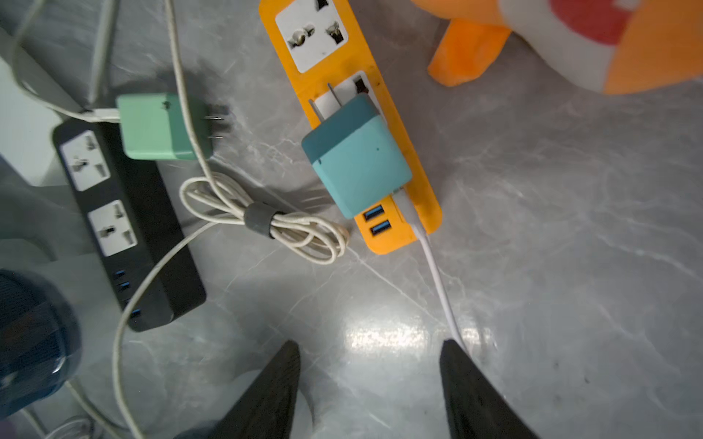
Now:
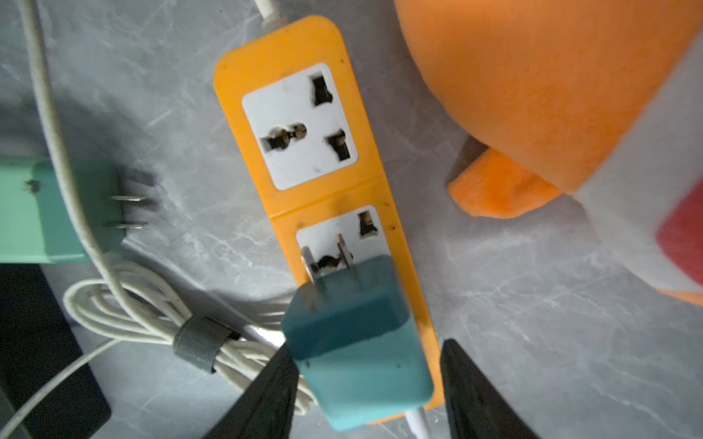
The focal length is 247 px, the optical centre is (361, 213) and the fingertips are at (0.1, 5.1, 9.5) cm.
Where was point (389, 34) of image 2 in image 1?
out of view
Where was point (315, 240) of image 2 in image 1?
[326, 103]
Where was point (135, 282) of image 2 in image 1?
[219, 180]
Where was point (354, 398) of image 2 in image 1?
[353, 180]
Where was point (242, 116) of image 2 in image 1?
[276, 29]
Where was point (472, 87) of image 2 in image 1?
out of view
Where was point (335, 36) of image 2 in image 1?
out of view
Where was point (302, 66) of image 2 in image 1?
out of view
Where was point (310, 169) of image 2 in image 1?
[319, 54]
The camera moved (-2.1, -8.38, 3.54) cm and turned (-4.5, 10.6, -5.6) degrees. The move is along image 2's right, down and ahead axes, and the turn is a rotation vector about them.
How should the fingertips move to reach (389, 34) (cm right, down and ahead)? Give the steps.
Match in image 1: out of view, so can't triangulate
Depth ≈ 11.0 cm
Right of the camera ≈ 1.2 cm
Down from the camera ≈ -7.5 cm
Offset = (right, down, depth) - fingertips = (1.2, -7.5, 11.0) - (0.1, 5.1, 9.5) = (1.1, -12.6, 1.5) cm
Between the fingers? no
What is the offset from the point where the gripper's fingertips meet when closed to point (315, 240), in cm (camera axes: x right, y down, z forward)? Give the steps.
Match in image 1: (326, 103)
Lens distortion: small
With the camera's turn undone = (326, 103) rotated by (4.5, -10.6, 5.6) degrees = (288, 68)
Disparity in y = 68 - 240 = -172 px
Pixels from centre = 68 - 213 = -145 px
Depth = (focal length · move down - pixels from centre · move ahead) / disparity = (247 · (-8.38) - (-145) · 3.54) / (-172) = (-2069.86 - (-513.3)) / (-172) = -1556.56 / (-172) = 9.0 cm
Right of the camera = (x - centre x) · depth / focal length = (315 - 361) · 9.0 / 247 = -1.7 cm
Down from the camera = (y - centre y) · depth / focal length = (240 - 213) · 9.0 / 247 = 1.0 cm
Offset = (right, down, depth) - fingertips = (-1.7, 1.0, 9.0) - (0.1, 5.1, 9.5) = (-1.8, -4.1, -0.5) cm
Between the fingers? no
